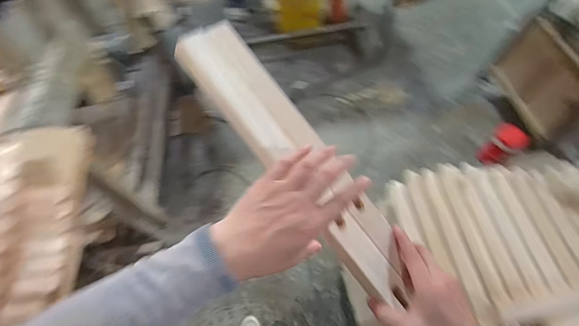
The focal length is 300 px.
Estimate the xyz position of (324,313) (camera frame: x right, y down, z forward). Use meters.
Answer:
(0.142, 0.603, 1.192)

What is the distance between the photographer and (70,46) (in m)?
0.882

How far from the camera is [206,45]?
341 millimetres

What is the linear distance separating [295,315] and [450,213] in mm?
814

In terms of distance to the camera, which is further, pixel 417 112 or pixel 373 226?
pixel 417 112

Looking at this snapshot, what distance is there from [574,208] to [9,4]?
137.4 cm

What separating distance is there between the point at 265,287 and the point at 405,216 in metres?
0.799

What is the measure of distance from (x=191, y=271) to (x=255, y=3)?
2.229 m

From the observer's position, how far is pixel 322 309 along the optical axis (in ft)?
3.958

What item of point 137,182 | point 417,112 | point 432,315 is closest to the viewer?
point 432,315

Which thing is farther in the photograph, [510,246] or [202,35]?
[510,246]

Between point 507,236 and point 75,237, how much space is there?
87.0cm

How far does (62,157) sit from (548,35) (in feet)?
5.758

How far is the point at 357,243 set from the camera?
334mm

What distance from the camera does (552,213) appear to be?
642 mm

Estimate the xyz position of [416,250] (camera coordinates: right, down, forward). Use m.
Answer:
(0.143, 0.099, 0.335)

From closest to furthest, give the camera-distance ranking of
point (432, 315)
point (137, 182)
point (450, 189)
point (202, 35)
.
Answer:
1. point (432, 315)
2. point (202, 35)
3. point (450, 189)
4. point (137, 182)

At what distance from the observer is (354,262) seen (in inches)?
12.92

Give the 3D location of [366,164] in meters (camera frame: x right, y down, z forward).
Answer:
(0.400, 0.008, 1.544)

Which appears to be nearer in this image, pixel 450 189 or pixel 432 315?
pixel 432 315

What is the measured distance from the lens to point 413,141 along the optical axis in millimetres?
1496

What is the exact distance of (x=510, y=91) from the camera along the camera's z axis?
1.483m

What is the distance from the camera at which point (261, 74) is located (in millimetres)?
356
